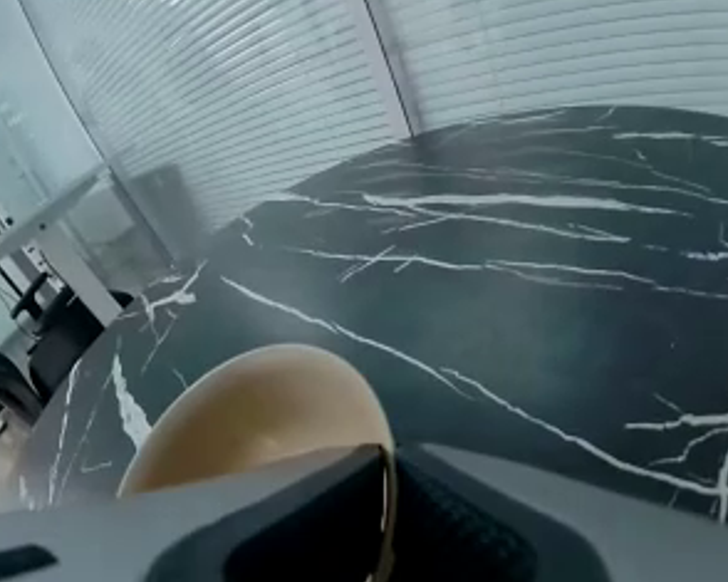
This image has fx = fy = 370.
(1) pixel 288,204 or pixel 313,375 nearer to camera
Reply in plain English.
Solution: Pixel 313,375, it seems.
(2) At what distance from the camera does pixel 669,85 appear? Reply in plain English.
Solution: It's 378 mm away.
(3) camera to pixel 476,258 distance pls
Reply in plain English.
Solution: About 255 mm from the camera.
(4) What distance separates pixel 637,206 from the camera? Reply in plain English.
Solution: The depth is 225 mm.
(5) Please report the distance between the lens and pixel 382,85. Reply in plain English.
Solution: 570 mm, roughly.
(6) Report the point-to-point distance between pixel 637,206 and pixel 313,375. Reply in plain English.
Solution: Close to 250 mm.
(7) 300 mm: is pixel 419,120 farther than that from the camera? Answer yes or no.
Solution: yes
